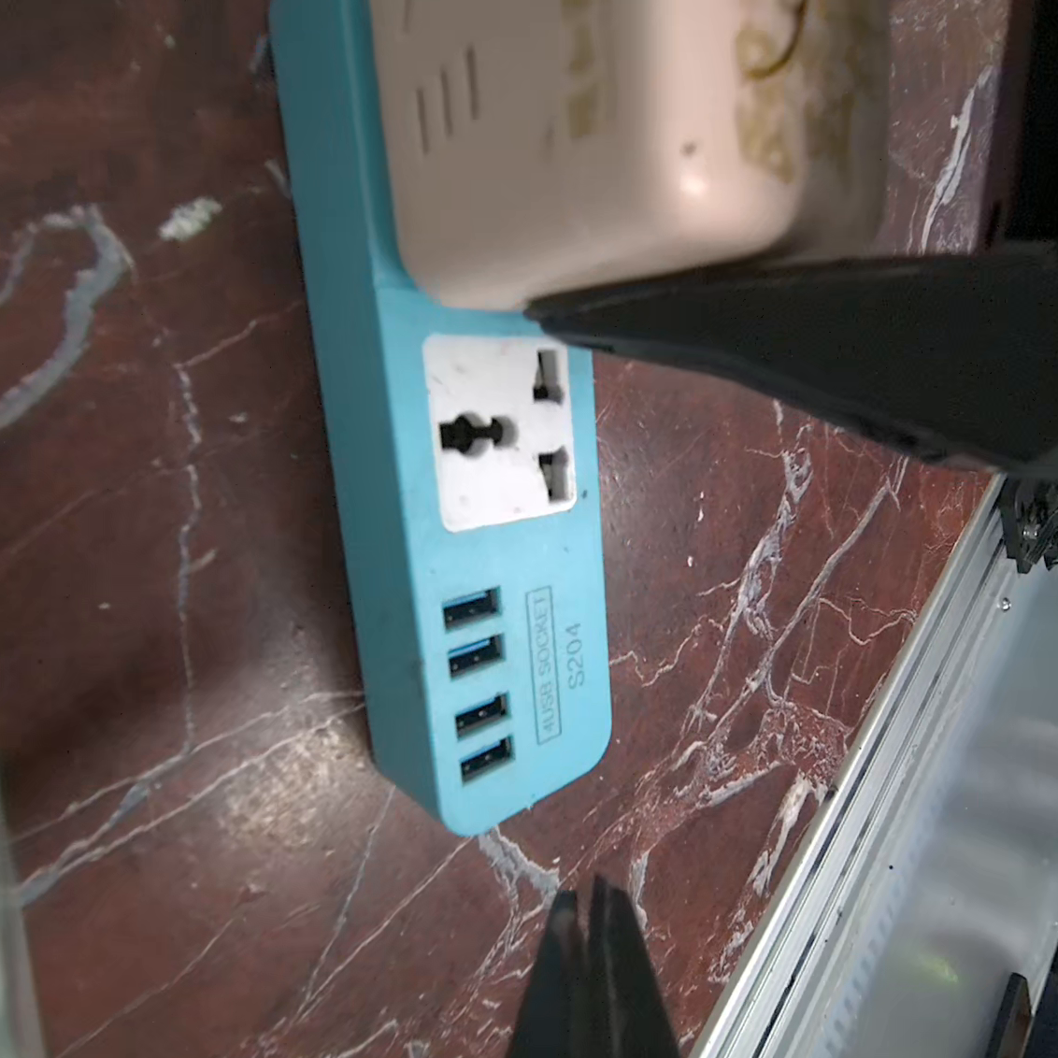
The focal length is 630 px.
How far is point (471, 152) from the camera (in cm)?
8.3
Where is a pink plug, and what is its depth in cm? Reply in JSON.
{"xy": [614, 145], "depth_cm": 6.6}
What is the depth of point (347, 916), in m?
0.150
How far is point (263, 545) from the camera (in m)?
0.128
